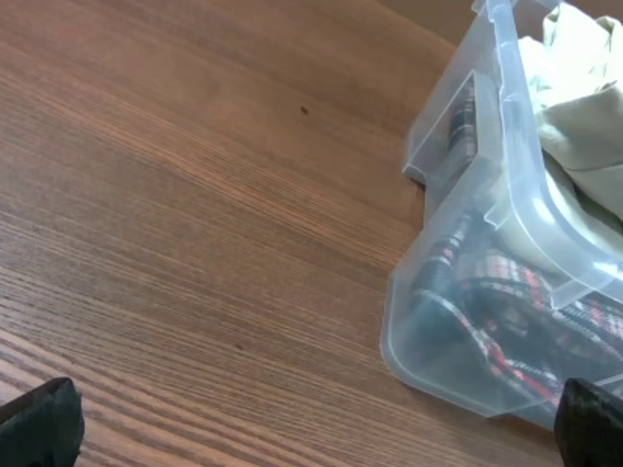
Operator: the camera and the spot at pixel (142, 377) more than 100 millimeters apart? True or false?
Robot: true
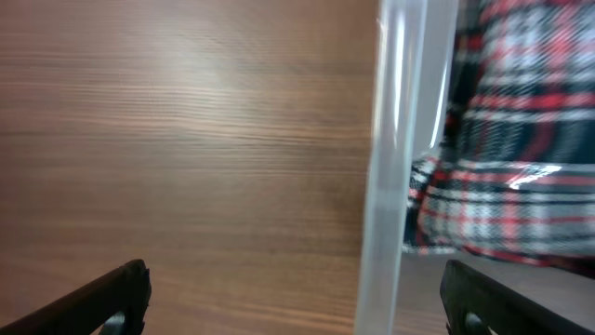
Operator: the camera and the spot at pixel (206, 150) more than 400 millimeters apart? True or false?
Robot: false
